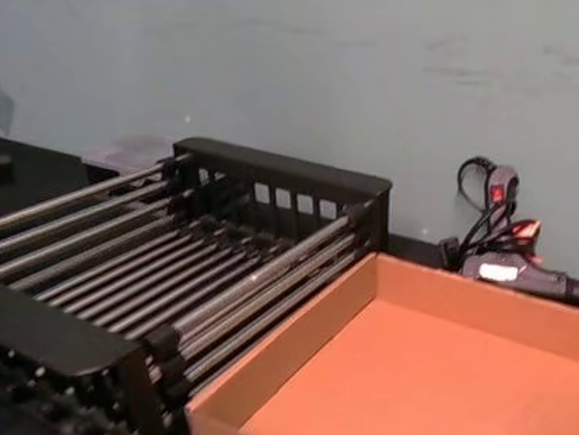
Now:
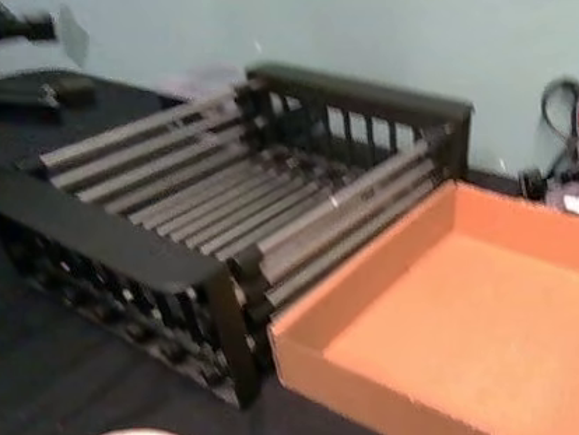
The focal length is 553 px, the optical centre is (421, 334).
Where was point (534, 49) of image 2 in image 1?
[448, 130]
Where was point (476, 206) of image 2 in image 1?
[396, 275]
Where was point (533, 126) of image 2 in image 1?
[451, 199]
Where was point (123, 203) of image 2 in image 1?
[39, 277]
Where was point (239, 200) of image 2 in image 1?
[164, 271]
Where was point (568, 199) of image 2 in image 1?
[484, 266]
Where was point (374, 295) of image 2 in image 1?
[296, 365]
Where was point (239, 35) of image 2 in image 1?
[169, 108]
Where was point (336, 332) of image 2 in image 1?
[257, 404]
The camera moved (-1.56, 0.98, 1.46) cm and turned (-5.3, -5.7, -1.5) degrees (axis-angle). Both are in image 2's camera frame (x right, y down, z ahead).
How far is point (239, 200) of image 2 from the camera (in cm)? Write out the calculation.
In image 1: (164, 271)
Lens distortion: small
Without the rotation = (164, 271) rotated by (5.3, 5.7, 1.5) degrees = (227, 216)
Disparity in y = 216 - 200 = 16 px
Pixels from centre = 216 - 334 = -118 px
Depth = (focal length * move down - pixels from centre * move ahead) / disparity = (553 * 0.98 - (-118) * 1.46) / 16 = (541.94 - (-172.28)) / 16 = 714.22 / 16 = 44.6 cm
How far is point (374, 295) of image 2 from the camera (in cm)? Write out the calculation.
In image 1: (296, 365)
Lens distortion: small
Without the rotation = (296, 365) rotated by (5.3, 5.7, 1.5) degrees = (353, 311)
Disparity in x = 353 - 374 = -21 px
Pixels from centre = 353 - 421 = -68 px
Depth = (focal length * move right - pixels from centre * move ahead) / disparity = (553 * (-1.56) - (-68) * 1.46) / (-21) = (-862.68 - (-99.28)) / (-21) = -763.4 / (-21) = 36.4 cm
